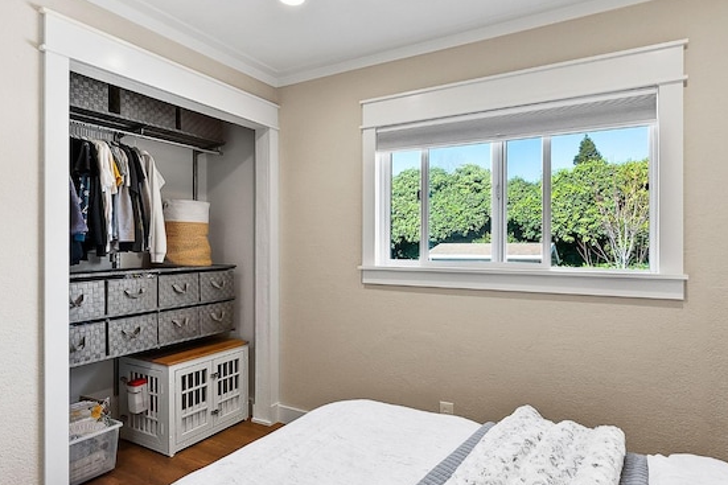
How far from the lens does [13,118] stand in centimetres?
198

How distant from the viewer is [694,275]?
2160 mm

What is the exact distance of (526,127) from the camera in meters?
2.63

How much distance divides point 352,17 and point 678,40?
1605mm

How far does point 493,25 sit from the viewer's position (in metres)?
2.63

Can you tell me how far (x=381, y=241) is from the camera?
10.2ft

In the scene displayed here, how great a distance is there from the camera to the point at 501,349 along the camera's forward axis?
259 centimetres

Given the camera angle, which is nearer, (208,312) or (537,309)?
(537,309)

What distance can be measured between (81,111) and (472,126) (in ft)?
7.58

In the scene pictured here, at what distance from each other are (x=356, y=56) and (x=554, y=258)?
69.7 inches

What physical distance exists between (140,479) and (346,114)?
2535 millimetres

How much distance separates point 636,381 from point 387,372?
54.0 inches

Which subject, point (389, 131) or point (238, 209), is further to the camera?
point (238, 209)

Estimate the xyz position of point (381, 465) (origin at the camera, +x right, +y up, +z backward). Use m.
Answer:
(0.05, -0.71, -1.45)

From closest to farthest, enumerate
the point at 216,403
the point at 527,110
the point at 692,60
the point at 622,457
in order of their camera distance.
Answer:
the point at 622,457
the point at 692,60
the point at 527,110
the point at 216,403

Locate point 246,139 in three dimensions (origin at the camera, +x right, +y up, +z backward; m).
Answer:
(-0.91, 0.80, -3.62)

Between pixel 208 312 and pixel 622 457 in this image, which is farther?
pixel 208 312

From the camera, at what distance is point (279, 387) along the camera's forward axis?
3.40 metres

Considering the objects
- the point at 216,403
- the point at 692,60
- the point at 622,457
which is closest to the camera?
the point at 622,457

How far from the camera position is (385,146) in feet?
10.00

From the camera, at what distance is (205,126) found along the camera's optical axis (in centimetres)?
359

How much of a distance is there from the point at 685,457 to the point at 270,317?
8.44 ft

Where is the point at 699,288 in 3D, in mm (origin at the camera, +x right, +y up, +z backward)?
(1552, -215, -2149)
